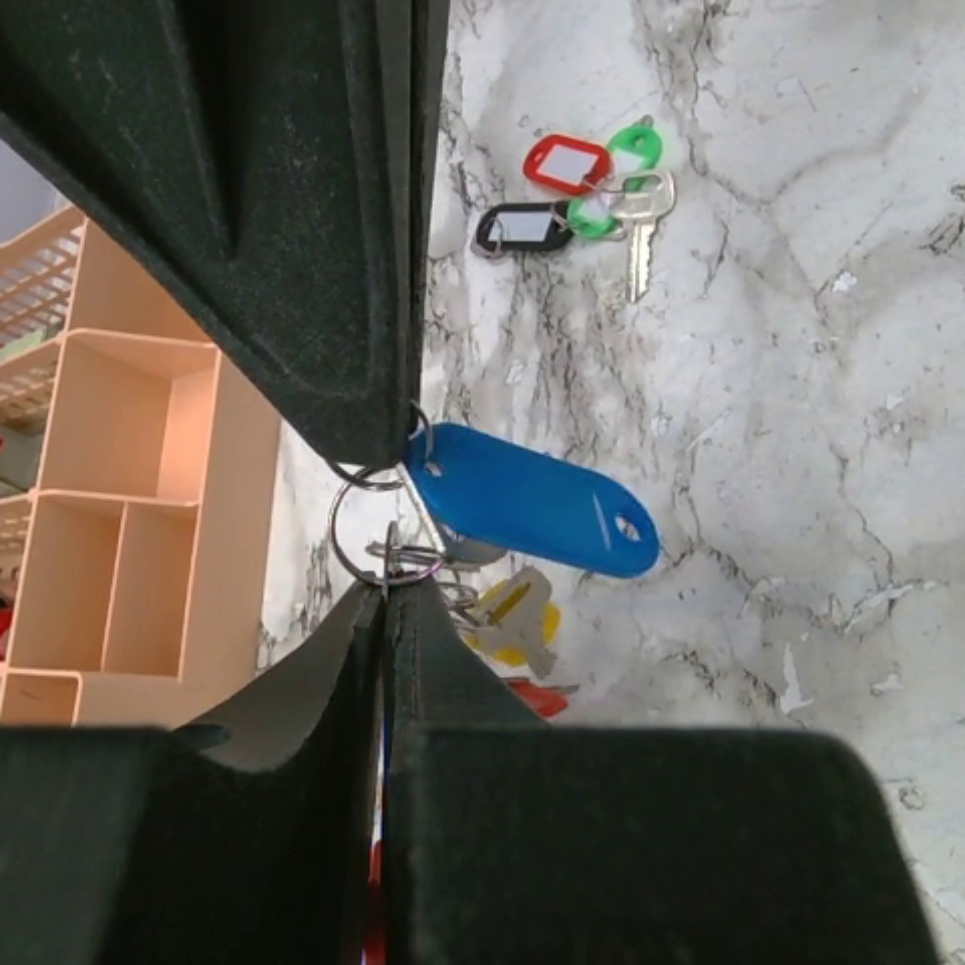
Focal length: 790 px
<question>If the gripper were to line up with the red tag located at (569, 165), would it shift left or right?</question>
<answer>right</answer>
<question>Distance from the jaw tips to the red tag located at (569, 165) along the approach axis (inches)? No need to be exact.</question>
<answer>9</answer>
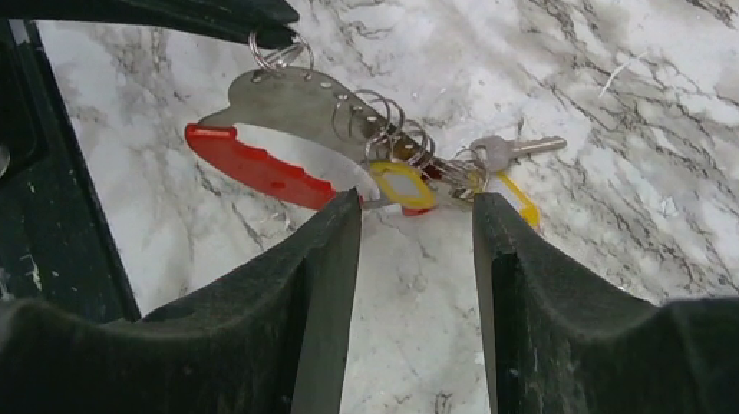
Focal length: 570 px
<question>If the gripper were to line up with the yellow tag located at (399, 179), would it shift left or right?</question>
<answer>left</answer>
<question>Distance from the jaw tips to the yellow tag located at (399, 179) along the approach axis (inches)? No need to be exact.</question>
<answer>2</answer>
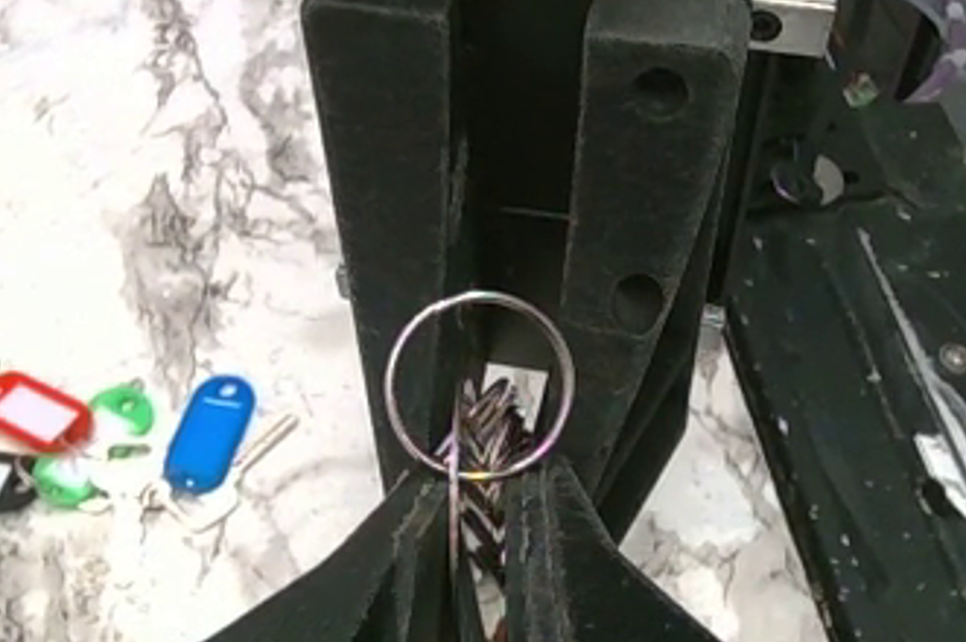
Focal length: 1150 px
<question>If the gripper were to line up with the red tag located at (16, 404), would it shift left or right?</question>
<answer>left</answer>
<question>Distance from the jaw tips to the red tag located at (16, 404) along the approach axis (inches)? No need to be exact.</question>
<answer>6</answer>
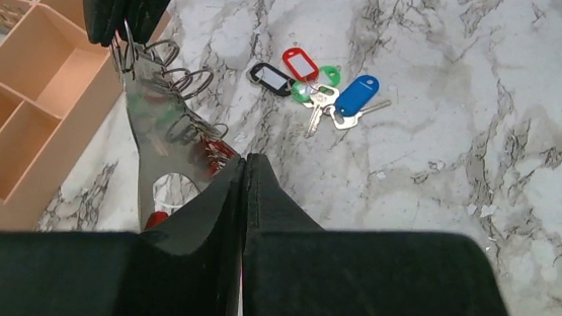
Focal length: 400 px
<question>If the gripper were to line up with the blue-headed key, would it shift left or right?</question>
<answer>right</answer>
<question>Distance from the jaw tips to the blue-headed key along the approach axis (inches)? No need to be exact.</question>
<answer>6</answer>
